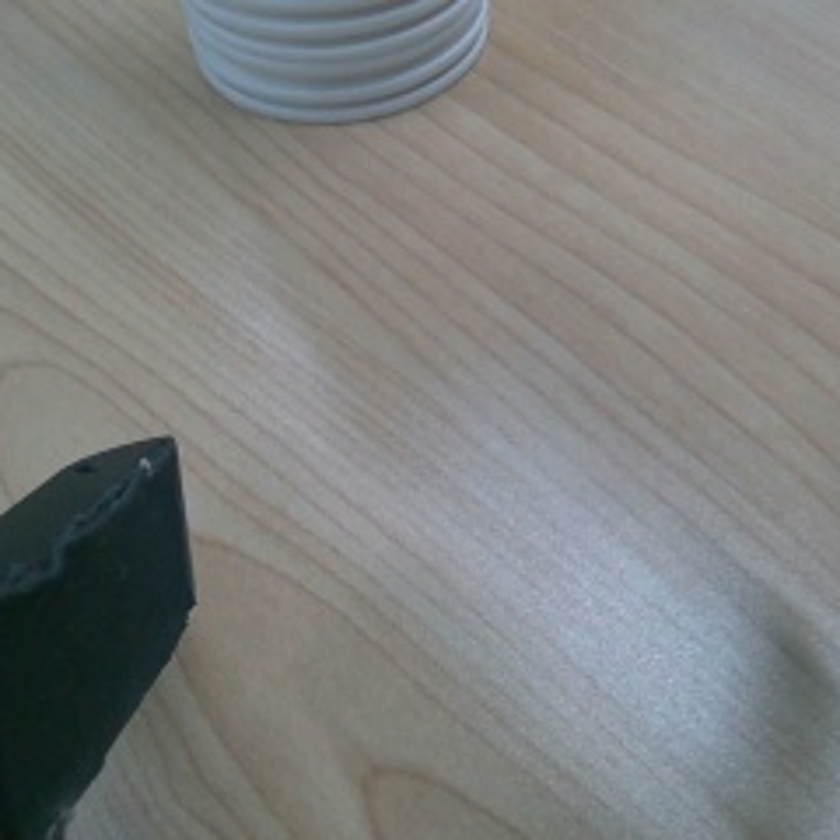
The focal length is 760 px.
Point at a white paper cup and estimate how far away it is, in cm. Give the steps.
Pixel: (306, 61)
Endpoints: (197, 61), (474, 61)
Apparent size = 474 - 197 = 277 px
Real size ≈ 6.4 cm
Depth = focal length · real size / apparent size = 760 · 6.4 / 277 = 17.6 cm
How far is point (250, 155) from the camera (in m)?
0.17
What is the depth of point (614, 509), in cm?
12.5
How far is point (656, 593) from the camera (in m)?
0.12
